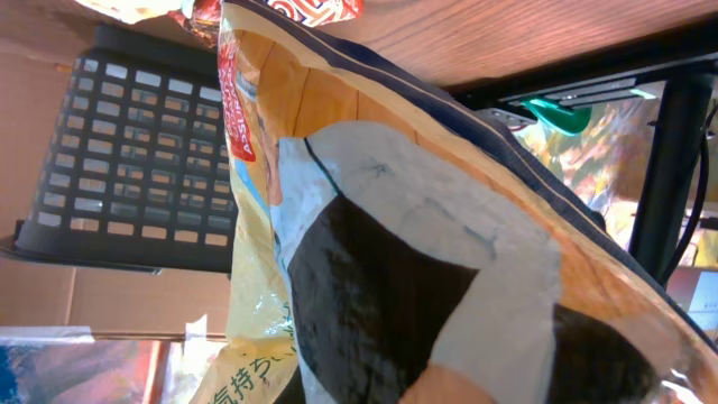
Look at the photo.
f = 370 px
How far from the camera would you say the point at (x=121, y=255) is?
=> about 42.1 centimetres
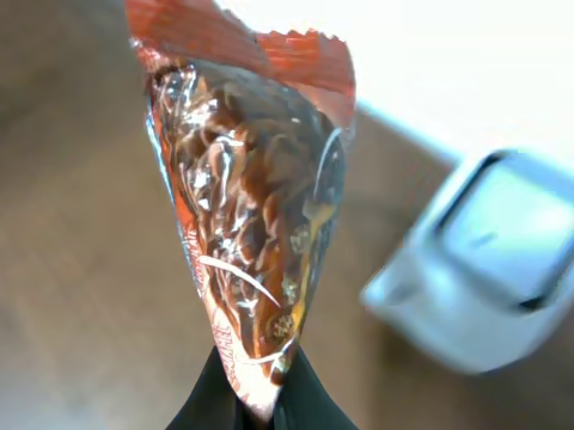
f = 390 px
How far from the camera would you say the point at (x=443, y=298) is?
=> about 23.9 centimetres
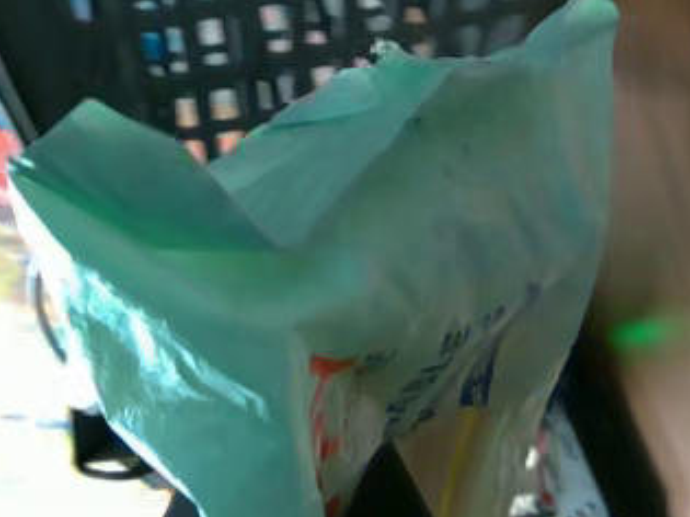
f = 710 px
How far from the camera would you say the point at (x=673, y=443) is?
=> about 37.4 centimetres
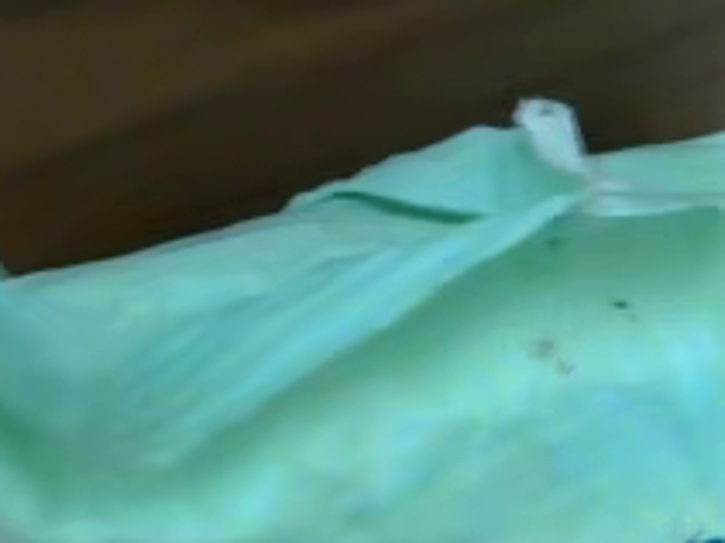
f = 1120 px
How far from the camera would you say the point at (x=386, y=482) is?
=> about 6.6 centimetres
